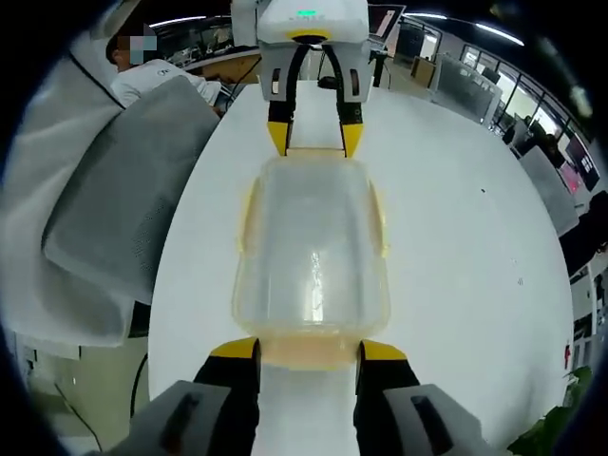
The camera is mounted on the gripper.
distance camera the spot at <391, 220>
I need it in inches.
9.9 in.
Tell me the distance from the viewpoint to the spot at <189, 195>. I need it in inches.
10.7 in.
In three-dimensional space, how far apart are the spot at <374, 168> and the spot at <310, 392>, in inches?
12.7 in.
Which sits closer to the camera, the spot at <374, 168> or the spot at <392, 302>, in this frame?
The spot at <392, 302>.
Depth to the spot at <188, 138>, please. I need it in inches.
12.6 in.
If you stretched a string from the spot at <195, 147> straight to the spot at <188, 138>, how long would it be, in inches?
1.1 in.
